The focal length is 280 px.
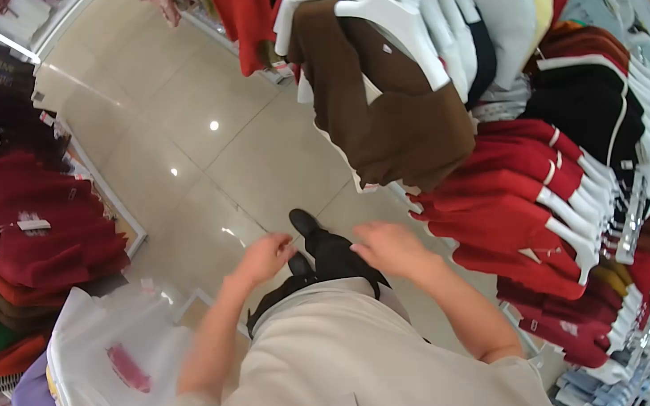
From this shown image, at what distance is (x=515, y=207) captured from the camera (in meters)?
0.43

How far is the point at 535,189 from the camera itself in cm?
38.2

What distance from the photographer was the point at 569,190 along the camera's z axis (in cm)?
36.1

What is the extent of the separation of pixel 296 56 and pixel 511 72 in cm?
46.2

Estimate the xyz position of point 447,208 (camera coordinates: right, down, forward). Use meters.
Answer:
(0.293, 0.011, 0.614)

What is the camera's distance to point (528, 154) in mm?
371

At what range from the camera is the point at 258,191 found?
4.752ft

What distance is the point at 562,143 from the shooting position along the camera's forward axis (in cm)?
37.7

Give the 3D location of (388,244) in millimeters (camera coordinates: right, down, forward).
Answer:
(98, 64, 414)

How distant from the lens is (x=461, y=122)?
0.34 metres

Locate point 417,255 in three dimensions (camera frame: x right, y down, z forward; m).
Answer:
(0.139, 0.078, 0.392)

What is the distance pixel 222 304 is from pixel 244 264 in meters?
0.10

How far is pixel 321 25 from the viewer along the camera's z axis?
41.4 centimetres

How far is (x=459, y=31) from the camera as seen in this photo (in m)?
0.37
